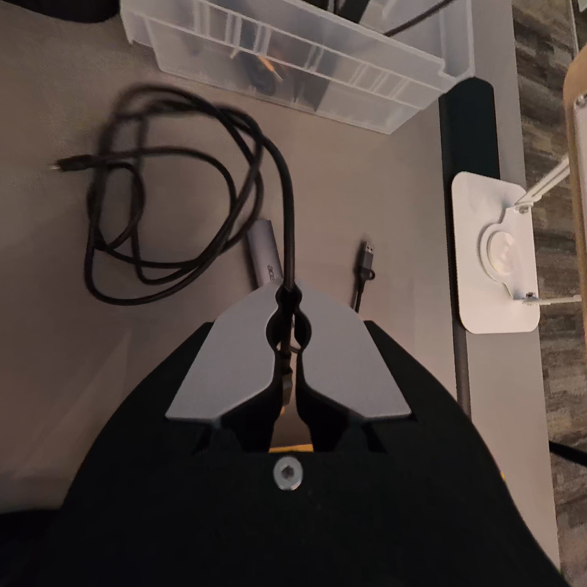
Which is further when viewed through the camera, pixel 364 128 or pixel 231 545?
pixel 364 128

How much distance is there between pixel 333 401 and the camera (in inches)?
2.67

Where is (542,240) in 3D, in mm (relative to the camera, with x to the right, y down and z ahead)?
(1575, -334, 1625)

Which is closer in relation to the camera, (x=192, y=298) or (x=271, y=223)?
(x=192, y=298)

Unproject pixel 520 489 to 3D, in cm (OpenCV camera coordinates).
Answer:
(31.2, 27.1, 35.1)

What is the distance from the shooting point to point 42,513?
0.599ft

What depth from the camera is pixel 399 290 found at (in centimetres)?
31.5

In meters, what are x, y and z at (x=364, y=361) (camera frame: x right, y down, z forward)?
(0.022, 0.021, 0.080)

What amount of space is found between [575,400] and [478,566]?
2374 mm

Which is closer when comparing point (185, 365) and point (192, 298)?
point (185, 365)

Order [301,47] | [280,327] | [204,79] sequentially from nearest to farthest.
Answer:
[280,327], [301,47], [204,79]

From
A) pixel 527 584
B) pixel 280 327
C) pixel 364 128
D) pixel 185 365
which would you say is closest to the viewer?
pixel 527 584

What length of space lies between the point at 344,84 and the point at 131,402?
31.2 cm

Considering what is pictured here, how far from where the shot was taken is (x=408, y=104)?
27.3cm

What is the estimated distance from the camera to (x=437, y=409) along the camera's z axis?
0.066 m

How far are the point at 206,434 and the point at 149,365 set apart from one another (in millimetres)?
190

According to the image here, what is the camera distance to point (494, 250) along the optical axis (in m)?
0.361

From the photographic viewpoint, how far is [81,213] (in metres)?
0.212

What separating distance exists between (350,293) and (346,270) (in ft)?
0.088

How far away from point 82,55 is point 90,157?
95 mm

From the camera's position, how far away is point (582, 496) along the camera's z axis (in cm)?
150.3

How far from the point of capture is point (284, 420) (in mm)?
253

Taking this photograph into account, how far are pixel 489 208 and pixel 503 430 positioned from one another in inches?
12.40
